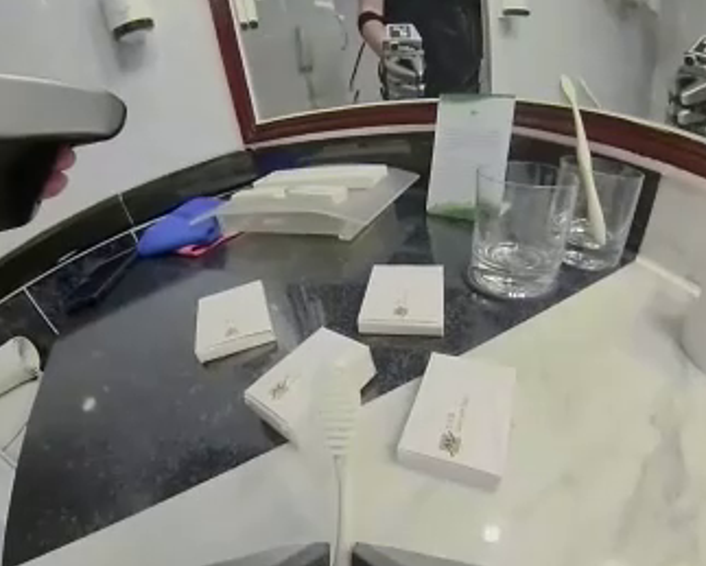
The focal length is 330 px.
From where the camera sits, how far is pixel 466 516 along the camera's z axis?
12.0cm

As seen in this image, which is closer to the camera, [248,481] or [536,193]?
[248,481]

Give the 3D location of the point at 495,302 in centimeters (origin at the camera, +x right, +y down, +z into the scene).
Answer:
(11.5, 1.3, 25.8)

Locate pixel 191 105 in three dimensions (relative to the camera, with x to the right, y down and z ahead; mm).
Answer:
(-258, -303, 508)

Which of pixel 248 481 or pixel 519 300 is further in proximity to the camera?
pixel 519 300

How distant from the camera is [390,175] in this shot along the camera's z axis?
0.469 metres

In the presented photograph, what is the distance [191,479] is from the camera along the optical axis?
150mm

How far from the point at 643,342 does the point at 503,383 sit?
0.141m

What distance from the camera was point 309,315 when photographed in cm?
27.2

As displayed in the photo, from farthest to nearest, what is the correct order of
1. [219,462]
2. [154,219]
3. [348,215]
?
1. [154,219]
2. [348,215]
3. [219,462]

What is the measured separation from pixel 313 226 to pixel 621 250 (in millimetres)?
330

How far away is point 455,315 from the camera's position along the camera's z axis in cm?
24.9

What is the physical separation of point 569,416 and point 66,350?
18.32 inches

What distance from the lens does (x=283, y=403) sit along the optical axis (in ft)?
0.518

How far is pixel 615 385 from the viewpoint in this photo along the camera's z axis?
0.172 meters

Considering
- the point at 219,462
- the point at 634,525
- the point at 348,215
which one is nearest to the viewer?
the point at 634,525

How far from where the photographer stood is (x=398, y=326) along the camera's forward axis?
0.232 m

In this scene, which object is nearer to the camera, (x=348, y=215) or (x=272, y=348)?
(x=272, y=348)

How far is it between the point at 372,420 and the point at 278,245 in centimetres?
28.6

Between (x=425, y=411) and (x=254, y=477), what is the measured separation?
98 mm

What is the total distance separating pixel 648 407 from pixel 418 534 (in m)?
0.164

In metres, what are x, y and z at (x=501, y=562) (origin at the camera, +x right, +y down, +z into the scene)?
(0.066, 0.114, 0.099)

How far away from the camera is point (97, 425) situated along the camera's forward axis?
0.194 meters
